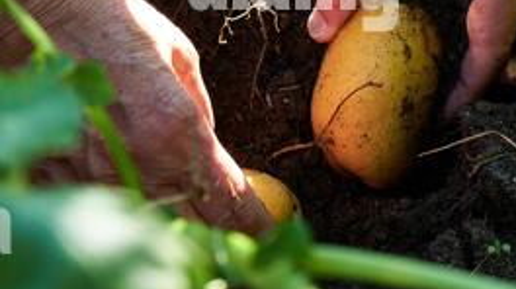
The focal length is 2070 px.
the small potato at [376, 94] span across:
5.2 cm
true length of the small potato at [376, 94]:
7.8 cm
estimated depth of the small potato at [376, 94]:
91.1 cm
